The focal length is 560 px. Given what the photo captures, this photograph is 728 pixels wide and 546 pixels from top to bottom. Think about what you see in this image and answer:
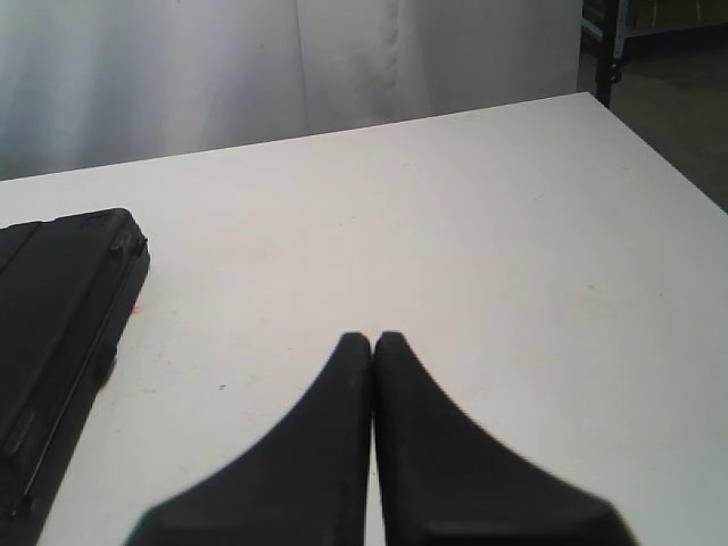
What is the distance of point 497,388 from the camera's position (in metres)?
0.33

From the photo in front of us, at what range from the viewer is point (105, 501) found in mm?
306

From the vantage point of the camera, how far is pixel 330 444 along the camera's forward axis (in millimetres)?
73

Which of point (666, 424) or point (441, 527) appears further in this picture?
point (666, 424)

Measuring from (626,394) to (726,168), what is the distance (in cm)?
174.0

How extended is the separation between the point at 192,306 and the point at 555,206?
307mm

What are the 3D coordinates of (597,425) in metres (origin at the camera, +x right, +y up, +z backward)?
(0.126, -0.095, -0.303)

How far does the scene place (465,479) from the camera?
0.06 m

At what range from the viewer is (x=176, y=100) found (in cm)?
80.8

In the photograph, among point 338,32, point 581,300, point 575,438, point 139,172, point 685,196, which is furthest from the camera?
point 338,32

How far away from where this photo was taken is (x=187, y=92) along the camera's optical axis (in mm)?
798

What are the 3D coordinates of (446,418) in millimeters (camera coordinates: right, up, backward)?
(12, -24, -81)

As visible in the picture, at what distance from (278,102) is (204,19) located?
13.9 cm

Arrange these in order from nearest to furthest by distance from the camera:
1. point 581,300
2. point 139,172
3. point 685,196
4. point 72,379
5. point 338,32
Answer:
point 72,379, point 581,300, point 685,196, point 139,172, point 338,32

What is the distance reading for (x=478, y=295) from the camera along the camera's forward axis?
0.40 meters

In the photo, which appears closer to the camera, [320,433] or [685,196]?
[320,433]

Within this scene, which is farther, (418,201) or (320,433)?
(418,201)

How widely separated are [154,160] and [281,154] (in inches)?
6.07

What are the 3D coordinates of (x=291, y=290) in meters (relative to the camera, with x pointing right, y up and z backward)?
(-0.055, -0.031, -0.431)

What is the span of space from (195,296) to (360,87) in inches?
17.02

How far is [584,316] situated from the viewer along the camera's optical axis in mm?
369

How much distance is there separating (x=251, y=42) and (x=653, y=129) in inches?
67.22

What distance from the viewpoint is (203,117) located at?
81.6 cm
